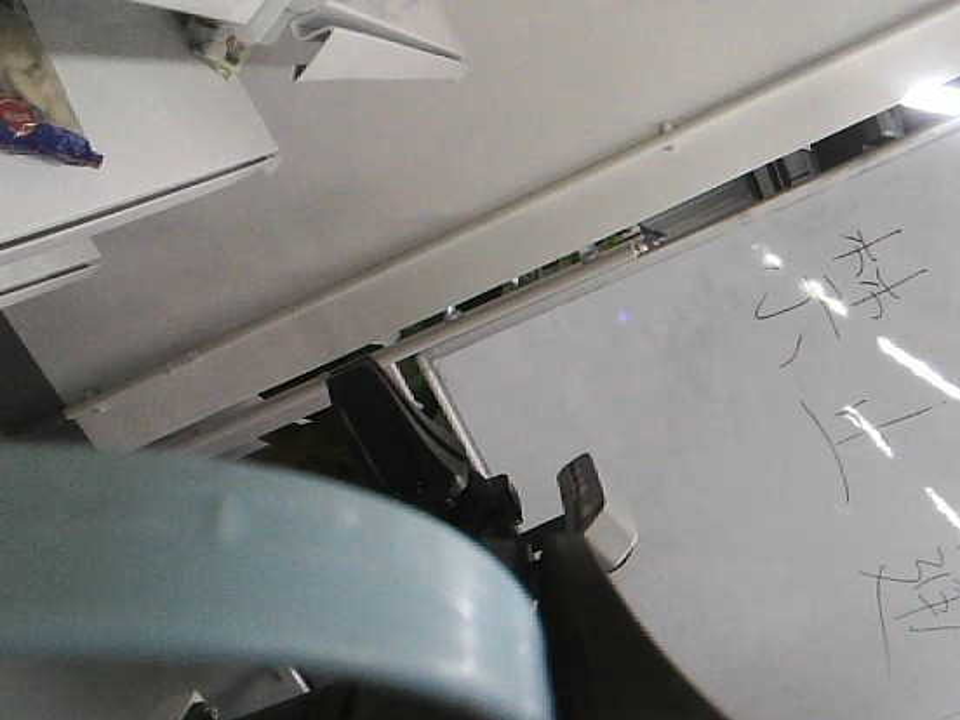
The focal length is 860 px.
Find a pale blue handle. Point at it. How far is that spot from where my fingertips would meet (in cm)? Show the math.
Where the fingertips would meet: pixel (537, 593), depth ≈ 12.0 cm
Pale blue handle: pixel (141, 555), depth ≈ 5.8 cm
Ahead = object depth − fingertip depth = 5.8 − 12.0 = -6.2 cm
Right of the fingertips ≈ -2.7 cm
Down from the fingertips ≈ -1.8 cm
Straight-line distance = √(ahead² + right² + down²) = √((-6.2)² + (-2.7)² + (-1.8)²) = 7.0 cm
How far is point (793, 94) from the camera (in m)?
1.35
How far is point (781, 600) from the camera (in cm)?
127.4
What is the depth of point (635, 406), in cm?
118.2
